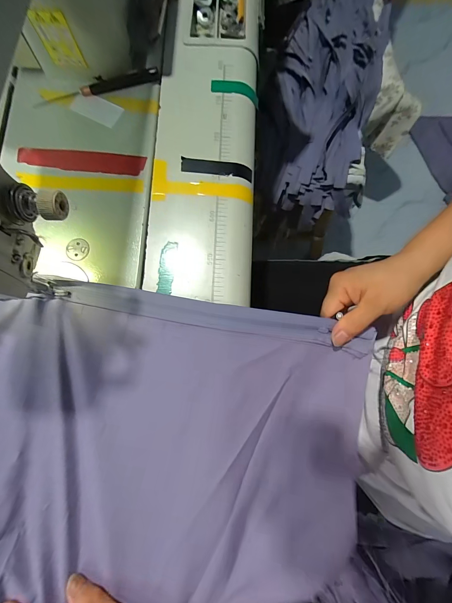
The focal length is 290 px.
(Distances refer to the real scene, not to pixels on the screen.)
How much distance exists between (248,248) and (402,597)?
537mm

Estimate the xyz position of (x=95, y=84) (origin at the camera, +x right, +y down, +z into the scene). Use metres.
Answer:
(-0.156, -0.259, 0.352)

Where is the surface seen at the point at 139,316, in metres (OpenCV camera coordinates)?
(-0.088, 0.016, 0.295)

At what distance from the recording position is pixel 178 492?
0.856 feet

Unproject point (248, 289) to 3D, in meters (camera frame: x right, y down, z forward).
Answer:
(0.024, -0.012, 0.305)

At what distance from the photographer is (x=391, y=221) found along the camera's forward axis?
3.740 feet

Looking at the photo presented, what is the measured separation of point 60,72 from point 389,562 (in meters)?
0.798

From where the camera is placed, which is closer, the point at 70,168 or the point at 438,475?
the point at 438,475

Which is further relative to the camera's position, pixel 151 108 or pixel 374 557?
pixel 374 557

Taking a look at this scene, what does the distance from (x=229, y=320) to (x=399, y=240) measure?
44.84 inches

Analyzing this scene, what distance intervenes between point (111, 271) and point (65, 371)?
0.111 m

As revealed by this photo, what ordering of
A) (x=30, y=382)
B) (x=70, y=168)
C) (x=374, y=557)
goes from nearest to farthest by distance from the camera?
(x=30, y=382)
(x=70, y=168)
(x=374, y=557)

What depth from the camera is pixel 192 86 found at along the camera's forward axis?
0.361m

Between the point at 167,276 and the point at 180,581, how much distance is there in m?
0.277

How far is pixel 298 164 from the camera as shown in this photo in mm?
672

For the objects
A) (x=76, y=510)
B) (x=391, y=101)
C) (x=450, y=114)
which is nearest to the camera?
(x=76, y=510)

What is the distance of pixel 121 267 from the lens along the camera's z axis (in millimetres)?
309

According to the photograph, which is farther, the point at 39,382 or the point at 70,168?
the point at 70,168

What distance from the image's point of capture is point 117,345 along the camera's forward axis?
289 mm

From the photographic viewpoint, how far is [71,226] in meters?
0.321

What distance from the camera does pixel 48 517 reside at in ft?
0.859

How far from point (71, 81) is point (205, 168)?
206 mm

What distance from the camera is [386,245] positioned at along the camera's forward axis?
116.8cm
